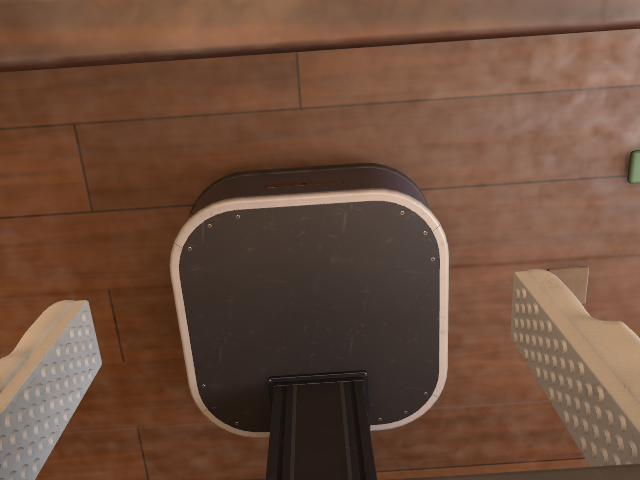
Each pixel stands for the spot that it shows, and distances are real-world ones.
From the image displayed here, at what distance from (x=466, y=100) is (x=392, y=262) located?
38.3cm

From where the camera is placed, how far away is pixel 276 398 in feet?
3.482

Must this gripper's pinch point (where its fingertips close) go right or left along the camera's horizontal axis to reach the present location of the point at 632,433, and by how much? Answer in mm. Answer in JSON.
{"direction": "right", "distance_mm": 56}

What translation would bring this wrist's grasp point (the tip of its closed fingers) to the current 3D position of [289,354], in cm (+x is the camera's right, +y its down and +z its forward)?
(-5.0, 18.5, 93.0)

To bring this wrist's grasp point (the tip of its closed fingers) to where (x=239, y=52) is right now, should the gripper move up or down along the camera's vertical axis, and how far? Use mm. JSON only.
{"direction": "up", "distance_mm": 172}

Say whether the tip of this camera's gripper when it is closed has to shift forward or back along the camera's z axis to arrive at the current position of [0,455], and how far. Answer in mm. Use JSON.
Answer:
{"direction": "back", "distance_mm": 50}

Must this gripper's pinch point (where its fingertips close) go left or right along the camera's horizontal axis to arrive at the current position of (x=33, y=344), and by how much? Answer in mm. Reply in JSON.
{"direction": "left", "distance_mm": 60}

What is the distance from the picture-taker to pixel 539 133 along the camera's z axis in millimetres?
1212

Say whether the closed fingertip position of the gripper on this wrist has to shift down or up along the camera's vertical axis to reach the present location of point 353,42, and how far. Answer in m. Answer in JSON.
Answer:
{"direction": "up", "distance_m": 0.179}

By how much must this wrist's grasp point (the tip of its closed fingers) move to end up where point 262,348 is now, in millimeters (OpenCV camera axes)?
(-98, 173, 924)

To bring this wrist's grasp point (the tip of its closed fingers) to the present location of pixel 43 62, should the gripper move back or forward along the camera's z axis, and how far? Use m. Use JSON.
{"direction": "forward", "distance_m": 0.325}

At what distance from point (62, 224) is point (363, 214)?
0.660m

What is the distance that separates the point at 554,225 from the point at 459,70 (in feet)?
1.281

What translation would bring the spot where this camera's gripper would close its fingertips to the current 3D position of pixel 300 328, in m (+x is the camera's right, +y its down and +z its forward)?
(-0.030, 0.136, 0.911)

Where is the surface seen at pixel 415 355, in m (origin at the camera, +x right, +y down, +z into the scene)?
(0.173, 0.209, 1.098)

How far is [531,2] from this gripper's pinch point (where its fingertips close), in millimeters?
414

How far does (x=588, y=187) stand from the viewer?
4.115ft

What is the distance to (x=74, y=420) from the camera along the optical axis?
1.435 meters

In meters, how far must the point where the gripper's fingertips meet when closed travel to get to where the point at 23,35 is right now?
0.431

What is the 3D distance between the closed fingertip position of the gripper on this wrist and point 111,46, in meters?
0.399
